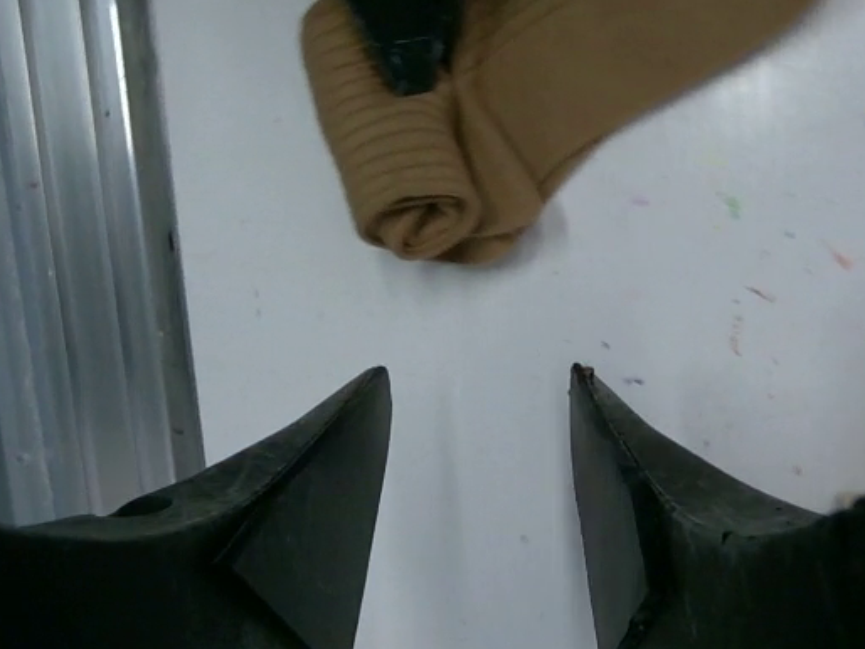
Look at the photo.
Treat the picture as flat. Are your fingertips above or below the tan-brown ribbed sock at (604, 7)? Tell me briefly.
The fingertips appear below the tan-brown ribbed sock at (604, 7) in the picture.

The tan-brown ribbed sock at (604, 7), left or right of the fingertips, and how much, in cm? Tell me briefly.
From here, 3.9 cm to the right.

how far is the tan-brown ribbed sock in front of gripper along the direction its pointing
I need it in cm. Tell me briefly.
Close to 13.1 cm.

